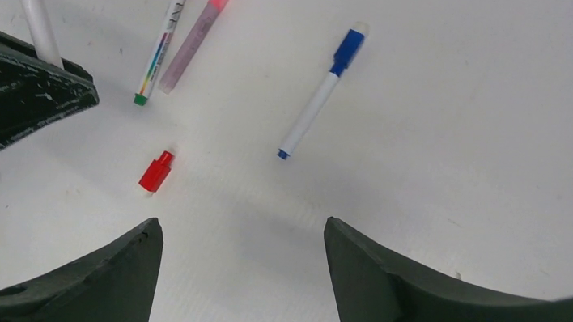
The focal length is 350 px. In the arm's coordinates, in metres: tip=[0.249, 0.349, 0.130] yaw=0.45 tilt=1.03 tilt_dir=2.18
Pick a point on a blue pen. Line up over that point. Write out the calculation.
Blue pen: pixel (357, 34)
Spot straight below the gripper: (283, 228)
Offset right in the image: about 0.057 m
Offset up in the image: about 0.136 m
Image right, in the arm's axes = (cos(yaw), sin(yaw)) = (cos(0.45), sin(0.45)) = (0.900, 0.435)
Image up, in the arm's axes = (-sin(yaw), cos(yaw)) = (-0.435, 0.900)
Move = offset right * image right + offset up * image up = 0.057 * (0.900, 0.435) + 0.136 * (-0.435, 0.900) = (-0.008, 0.147) m
Goal = tip + move = (0.249, 0.349) + (-0.008, 0.147) = (0.241, 0.496) m
Length of the move = sqrt((-0.008)^2 + 0.147^2) = 0.147 m
Already lined up (within 0.02 m)? 0.147 >= 0.02, so no
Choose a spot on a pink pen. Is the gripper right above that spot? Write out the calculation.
Pink pen: pixel (171, 78)
Spot straight below the gripper: (283, 228)
Offset right in the image: about -0.088 m
Offset up in the image: about 0.120 m
Image right, in the arm's axes = (cos(yaw), sin(yaw)) = (cos(0.45), sin(0.45)) = (0.900, 0.435)
Image up, in the arm's axes = (-sin(yaw), cos(yaw)) = (-0.435, 0.900)
Move = offset right * image right + offset up * image up = -0.088 * (0.900, 0.435) + 0.120 * (-0.435, 0.900) = (-0.131, 0.070) m
Goal = tip + move = (0.249, 0.349) + (-0.131, 0.070) = (0.118, 0.419) m
Length of the move = sqrt((-0.131)^2 + 0.070^2) = 0.149 m
Lined up (within 0.02 m)? 0.149 >= 0.02, so no
